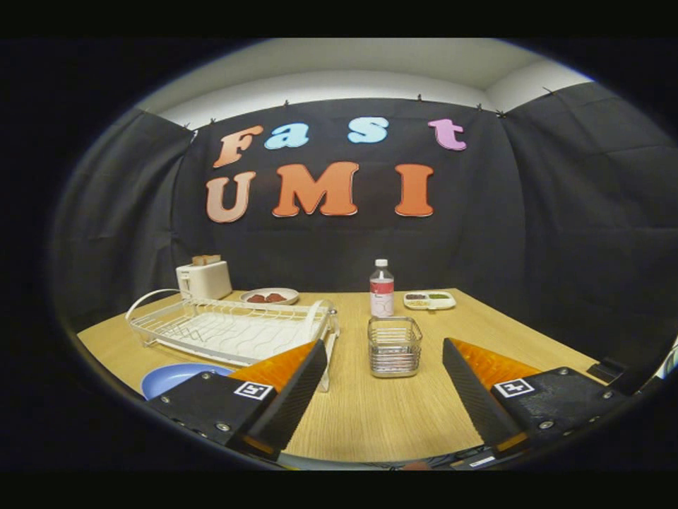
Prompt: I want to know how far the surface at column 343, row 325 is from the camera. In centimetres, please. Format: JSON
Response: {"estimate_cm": 54.2}

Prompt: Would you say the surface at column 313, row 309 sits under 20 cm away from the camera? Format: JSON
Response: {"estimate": false}

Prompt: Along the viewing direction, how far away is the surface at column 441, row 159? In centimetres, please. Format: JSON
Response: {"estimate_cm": 83.1}

